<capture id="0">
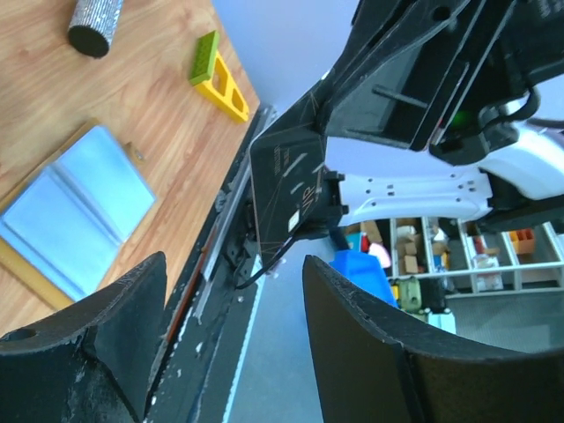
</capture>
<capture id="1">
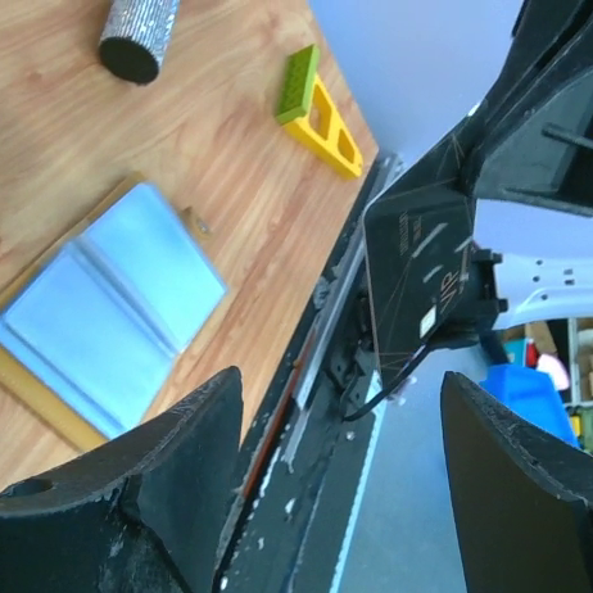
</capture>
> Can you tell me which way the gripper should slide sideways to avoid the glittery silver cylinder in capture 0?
right
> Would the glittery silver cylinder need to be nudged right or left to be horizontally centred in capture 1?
right
